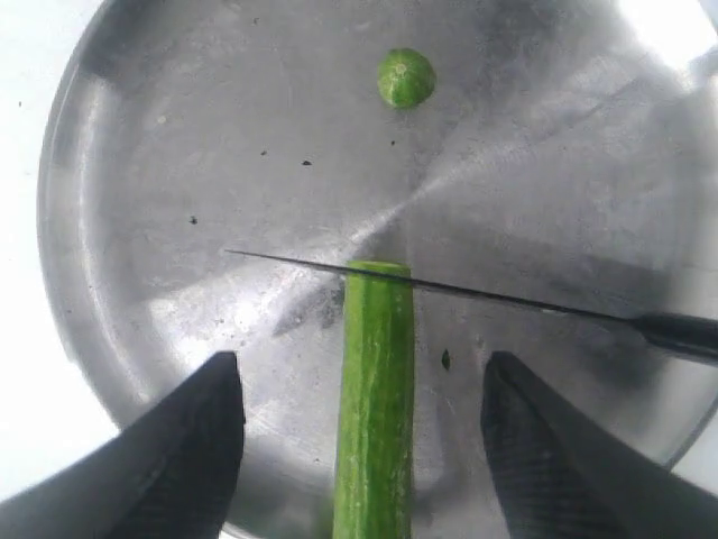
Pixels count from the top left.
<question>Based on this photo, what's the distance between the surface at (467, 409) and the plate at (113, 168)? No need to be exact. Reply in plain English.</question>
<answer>Around 0.15m, point to point.</answer>
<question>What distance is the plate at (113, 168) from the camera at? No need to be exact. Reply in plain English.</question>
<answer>Around 0.20m.</answer>
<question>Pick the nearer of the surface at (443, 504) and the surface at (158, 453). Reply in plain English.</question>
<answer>The surface at (158, 453) is closer to the camera.</answer>
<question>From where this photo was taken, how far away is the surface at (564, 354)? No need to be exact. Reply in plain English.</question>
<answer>Maybe 0.20m.</answer>
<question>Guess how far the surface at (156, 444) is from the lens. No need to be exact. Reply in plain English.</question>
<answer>Around 0.08m.</answer>
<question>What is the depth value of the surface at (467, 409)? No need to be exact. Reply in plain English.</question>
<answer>Looks like 0.20m.</answer>
